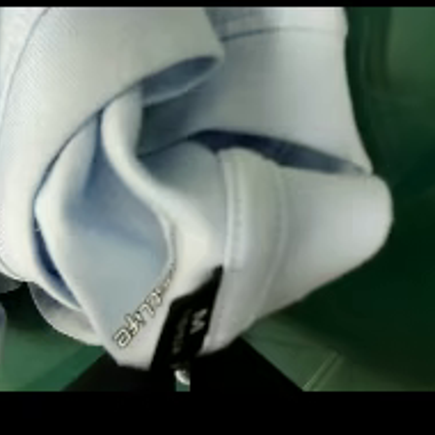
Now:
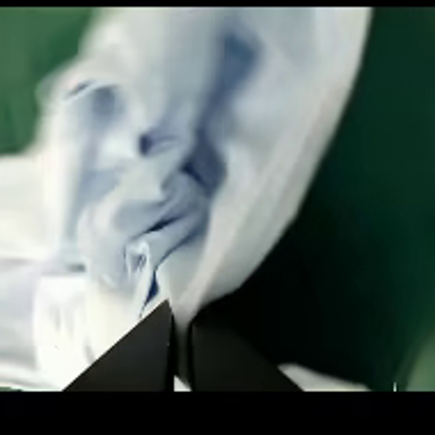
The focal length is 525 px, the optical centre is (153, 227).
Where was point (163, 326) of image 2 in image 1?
on the gripper
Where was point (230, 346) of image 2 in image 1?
on the gripper
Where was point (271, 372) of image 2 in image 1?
on the gripper
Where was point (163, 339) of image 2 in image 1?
on the gripper
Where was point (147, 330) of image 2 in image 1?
on the gripper
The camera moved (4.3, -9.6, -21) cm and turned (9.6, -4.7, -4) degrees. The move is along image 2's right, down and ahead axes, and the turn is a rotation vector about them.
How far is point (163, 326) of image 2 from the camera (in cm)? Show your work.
In image 1: it moves with the camera, so can't triangulate
Depth ≈ 16.7 cm
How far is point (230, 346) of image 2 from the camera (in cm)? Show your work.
In image 1: it moves with the camera, so can't triangulate
Depth ≈ 15.0 cm
